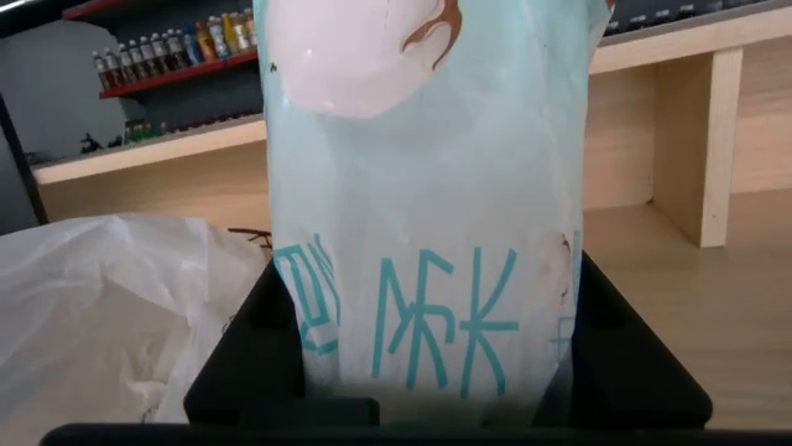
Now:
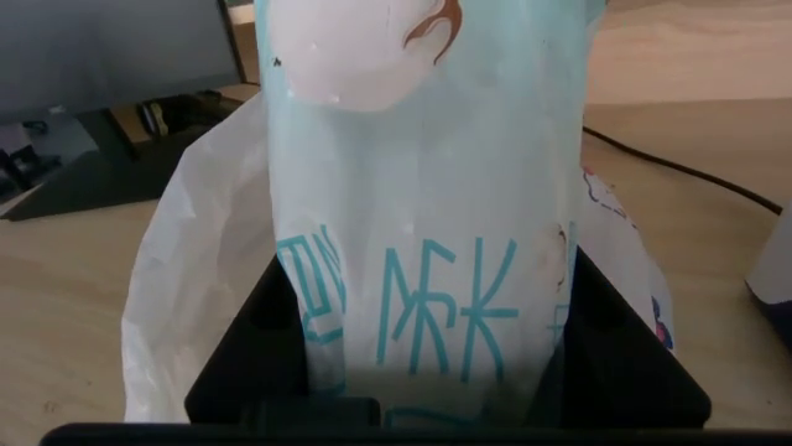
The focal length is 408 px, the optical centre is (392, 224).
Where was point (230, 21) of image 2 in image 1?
[36, 181]
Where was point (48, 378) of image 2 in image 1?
out of view
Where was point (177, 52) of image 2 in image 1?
out of view
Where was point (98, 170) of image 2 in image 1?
out of view
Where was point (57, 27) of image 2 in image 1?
out of view
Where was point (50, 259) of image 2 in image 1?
out of view
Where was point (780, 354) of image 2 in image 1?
out of view
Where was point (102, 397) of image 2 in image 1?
out of view
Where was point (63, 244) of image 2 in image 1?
out of view
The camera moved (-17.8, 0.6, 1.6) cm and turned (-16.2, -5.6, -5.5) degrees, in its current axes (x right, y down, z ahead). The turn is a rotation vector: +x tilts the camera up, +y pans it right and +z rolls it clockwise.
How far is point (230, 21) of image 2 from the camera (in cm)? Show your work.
Same point in image 1: (36, 181)
Lens distortion: small
With the camera's turn undone = (36, 181) rotated by (16.2, 5.6, 5.5) degrees = (87, 32)
Parallax in x = 87 − 230 = -143 px
Pixels from centre = 87 − 392 = -305 px
Depth = (focal length × move right − pixels from centre × move ahead) / parallax = (408 × (-17.8) − (-305) × 1.6) / (-143) = (-7262.4 − (-488)) / (-143) = -6774.4 / (-143) = 47.4 cm
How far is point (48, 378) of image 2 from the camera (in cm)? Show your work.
Same point in image 1: out of view, so can't triangulate
Depth ≈ 30.5 cm
